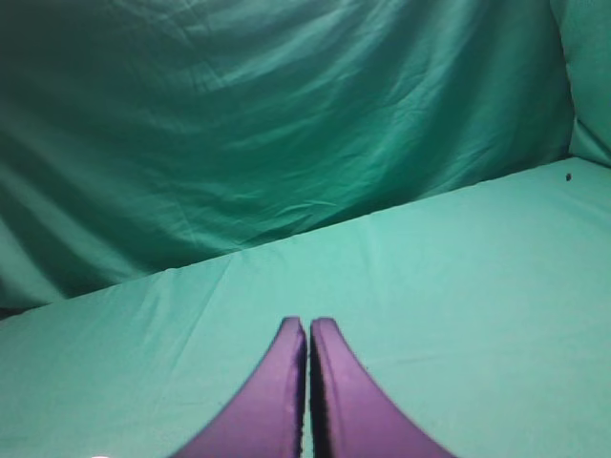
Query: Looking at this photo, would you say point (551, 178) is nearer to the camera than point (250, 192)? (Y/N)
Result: Y.
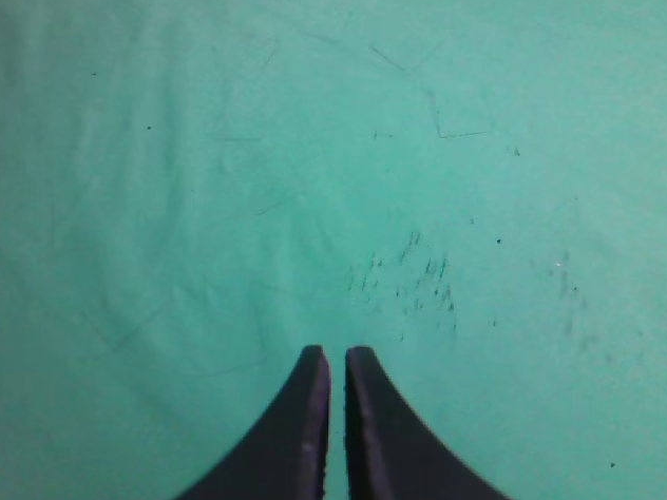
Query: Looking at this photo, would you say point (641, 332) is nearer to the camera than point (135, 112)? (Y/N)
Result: Y.
